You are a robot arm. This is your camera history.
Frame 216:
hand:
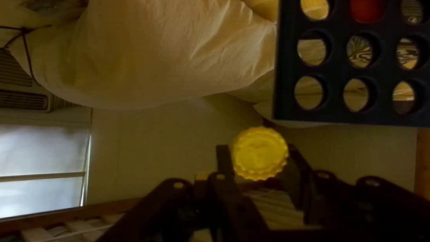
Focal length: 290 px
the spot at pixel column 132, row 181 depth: 1374mm
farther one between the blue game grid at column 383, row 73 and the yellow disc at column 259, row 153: the blue game grid
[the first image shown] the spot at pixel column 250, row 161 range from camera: 154mm
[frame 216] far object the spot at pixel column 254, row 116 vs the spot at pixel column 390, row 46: the spot at pixel column 254, row 116
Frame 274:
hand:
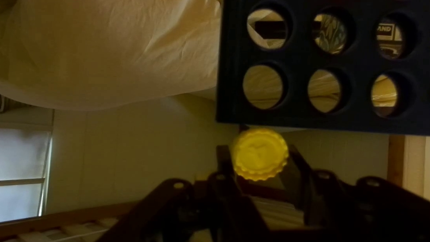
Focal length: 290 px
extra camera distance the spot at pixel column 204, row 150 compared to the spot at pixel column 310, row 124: 1657mm
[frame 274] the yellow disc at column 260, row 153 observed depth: 151mm
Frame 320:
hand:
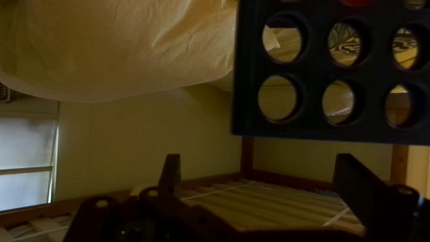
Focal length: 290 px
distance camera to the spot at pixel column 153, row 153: 1501mm
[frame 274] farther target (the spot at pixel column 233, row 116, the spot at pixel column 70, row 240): the spot at pixel column 70, row 240
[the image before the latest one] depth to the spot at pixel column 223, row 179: 124mm
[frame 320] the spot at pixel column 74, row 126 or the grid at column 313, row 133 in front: the grid at column 313, row 133
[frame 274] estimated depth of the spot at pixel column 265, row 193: 1975mm
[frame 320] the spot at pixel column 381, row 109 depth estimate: 158mm
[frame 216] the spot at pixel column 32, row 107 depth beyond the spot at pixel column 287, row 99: 854mm
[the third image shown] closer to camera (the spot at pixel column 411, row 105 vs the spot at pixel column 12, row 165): the spot at pixel column 411, row 105
